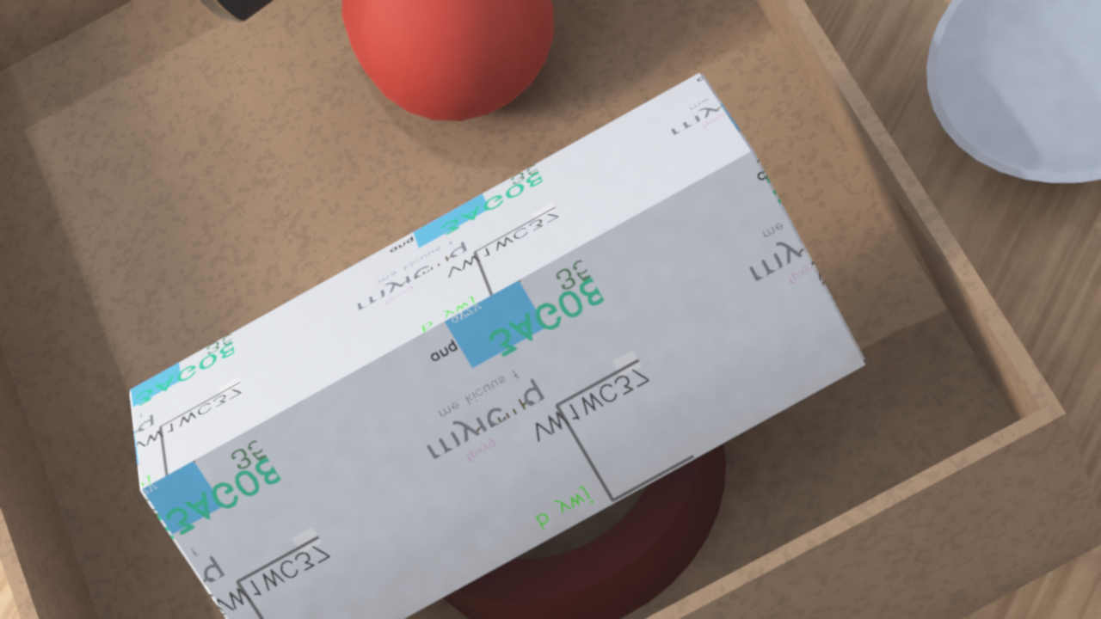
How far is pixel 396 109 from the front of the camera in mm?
1119

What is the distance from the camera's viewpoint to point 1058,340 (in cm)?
98.8

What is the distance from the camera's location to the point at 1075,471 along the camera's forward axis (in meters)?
0.910

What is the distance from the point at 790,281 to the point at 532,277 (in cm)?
7.5

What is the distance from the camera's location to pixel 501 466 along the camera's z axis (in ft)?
3.026

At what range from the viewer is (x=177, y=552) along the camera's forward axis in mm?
1044

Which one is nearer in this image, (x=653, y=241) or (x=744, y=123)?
(x=653, y=241)

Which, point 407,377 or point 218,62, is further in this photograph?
point 218,62

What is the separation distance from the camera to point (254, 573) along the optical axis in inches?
36.31

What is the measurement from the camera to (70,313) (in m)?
1.114

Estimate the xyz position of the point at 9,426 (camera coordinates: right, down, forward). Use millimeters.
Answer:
(-181, 39, 1060)

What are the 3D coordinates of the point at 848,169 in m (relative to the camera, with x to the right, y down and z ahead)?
(0.098, -0.046, 1.044)

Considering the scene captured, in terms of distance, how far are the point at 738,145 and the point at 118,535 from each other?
27.7 centimetres

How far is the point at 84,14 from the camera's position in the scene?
1184mm

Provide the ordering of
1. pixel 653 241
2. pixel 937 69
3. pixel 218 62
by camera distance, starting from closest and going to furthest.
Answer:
pixel 653 241 < pixel 937 69 < pixel 218 62

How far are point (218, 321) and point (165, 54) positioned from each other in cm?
12.7

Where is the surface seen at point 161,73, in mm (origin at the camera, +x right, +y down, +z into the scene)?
(-143, -87, 1163)

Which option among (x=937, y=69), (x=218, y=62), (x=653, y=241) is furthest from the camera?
(x=218, y=62)

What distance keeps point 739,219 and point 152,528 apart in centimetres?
25.7

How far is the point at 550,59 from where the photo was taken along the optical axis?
1109 millimetres

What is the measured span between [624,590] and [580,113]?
0.647ft

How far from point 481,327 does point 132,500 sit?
206 millimetres
